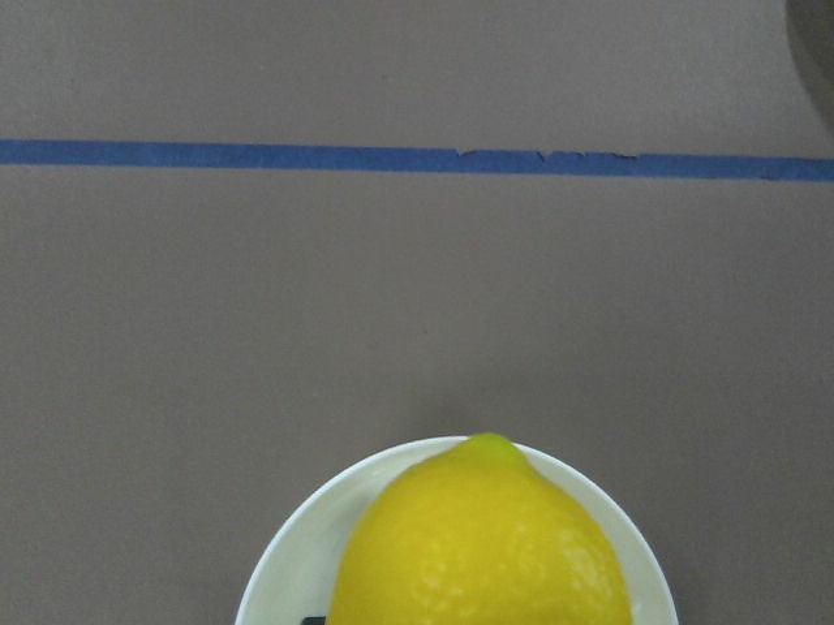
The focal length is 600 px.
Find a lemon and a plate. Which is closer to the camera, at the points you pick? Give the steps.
Lemon: at (471, 539), depth ≈ 12.5 cm
Plate: at (293, 576), depth ≈ 18.5 cm
Depths: 12.5 < 18.5
Closer: lemon
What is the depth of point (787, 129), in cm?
24.0
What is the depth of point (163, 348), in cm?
21.9
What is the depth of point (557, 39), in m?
0.24
